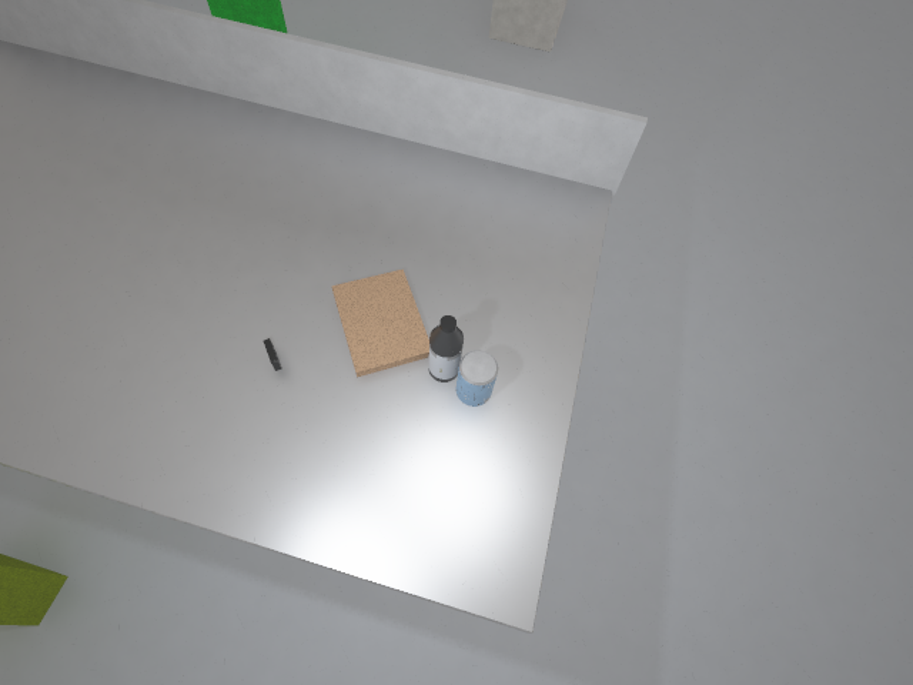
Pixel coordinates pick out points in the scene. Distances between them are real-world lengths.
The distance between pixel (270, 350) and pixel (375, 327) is 8.5 in.
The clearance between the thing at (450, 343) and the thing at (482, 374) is 0.4 in.
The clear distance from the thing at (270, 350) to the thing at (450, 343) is 11.8 in.
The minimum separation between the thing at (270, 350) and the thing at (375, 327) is 5.5 in.
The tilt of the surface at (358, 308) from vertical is 90°.
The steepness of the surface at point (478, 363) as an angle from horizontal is 0°.
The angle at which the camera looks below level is 61°.
